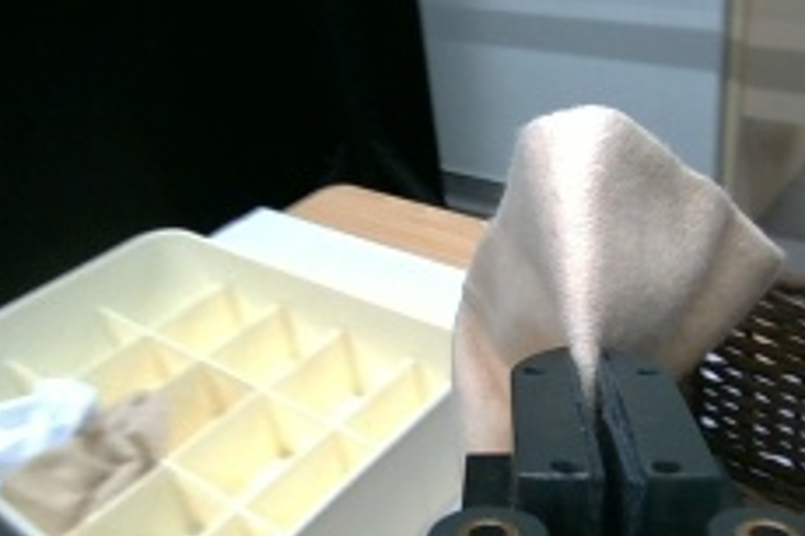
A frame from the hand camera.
The width of the cloth at pixel 82,474 is 0.034 m.
From the lens, the cloth at pixel 82,474 is about 0.358 m away.
